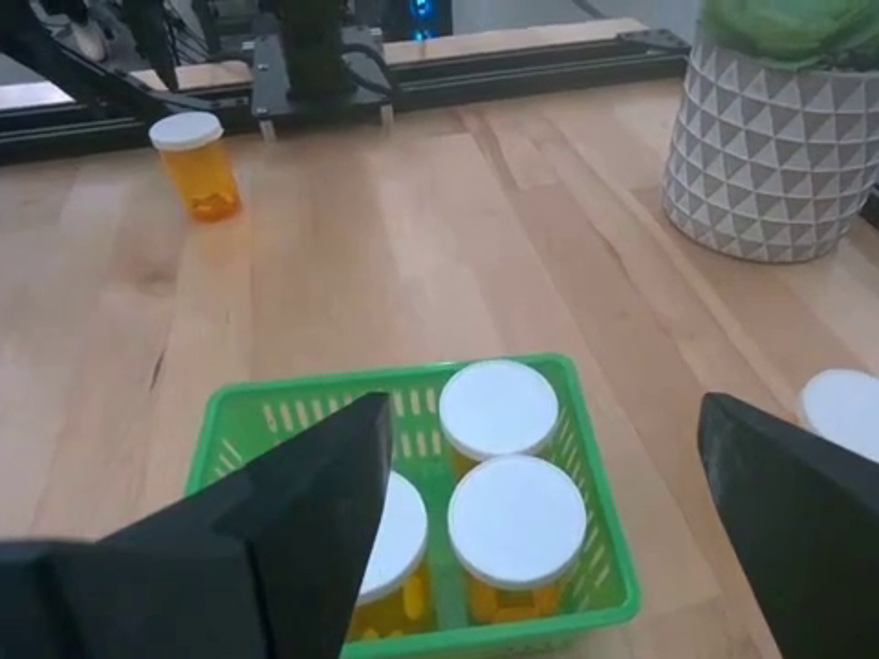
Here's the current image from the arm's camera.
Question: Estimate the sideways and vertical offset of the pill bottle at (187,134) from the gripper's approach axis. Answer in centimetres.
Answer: The alignment correction needed for the pill bottle at (187,134) in the gripper's own frame is 22 centimetres to the left and 4 centimetres up.

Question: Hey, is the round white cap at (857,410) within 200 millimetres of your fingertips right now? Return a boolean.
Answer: True

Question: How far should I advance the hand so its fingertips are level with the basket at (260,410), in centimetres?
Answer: Looks like 13 centimetres.

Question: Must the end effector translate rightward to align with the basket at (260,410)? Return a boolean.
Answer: False

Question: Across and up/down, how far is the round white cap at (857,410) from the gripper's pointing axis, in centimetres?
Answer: It's 13 centimetres to the right and 5 centimetres down in the gripper's frame.

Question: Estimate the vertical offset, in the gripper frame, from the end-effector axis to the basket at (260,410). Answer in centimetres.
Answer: In the tool frame, the vertical correction needed to align with the basket at (260,410) is 6 centimetres down.

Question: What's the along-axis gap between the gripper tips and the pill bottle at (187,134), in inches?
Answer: About 13 inches, forward only.

